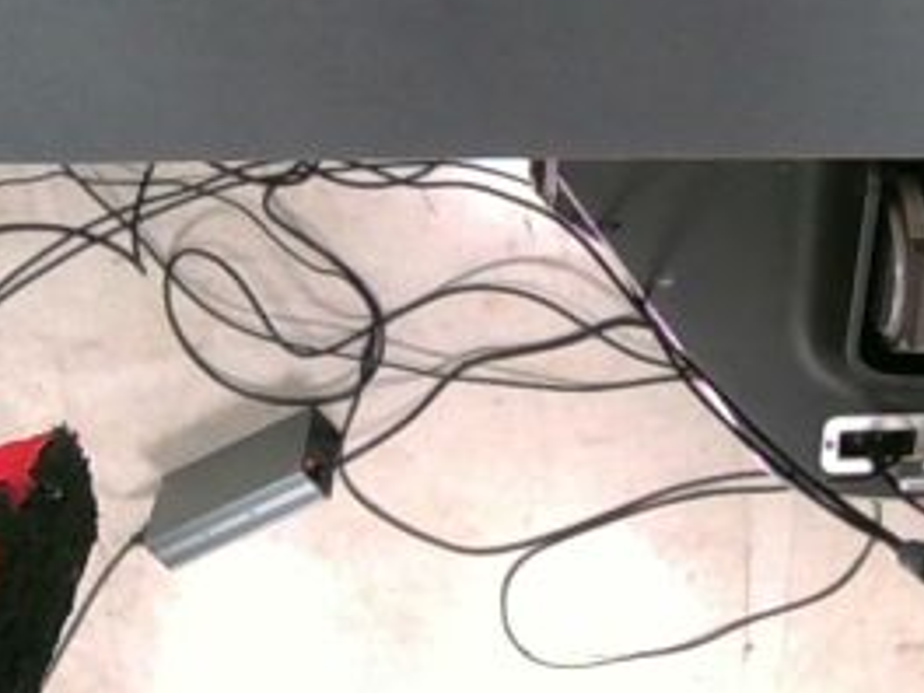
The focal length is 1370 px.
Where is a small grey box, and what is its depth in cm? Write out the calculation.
Location: (239, 491)
Opposite edges: (143, 535), (341, 440)
Size in the image = √((341 - 143)² + (535 - 440)²) = 220 px
Real size ≈ 24.2 cm
Distance from the camera = focal length × real size / size in the image = 1370 × 24.2 / 220 = 150.7 cm
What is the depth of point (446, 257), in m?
1.377
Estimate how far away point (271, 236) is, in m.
1.360
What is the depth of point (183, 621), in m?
1.665
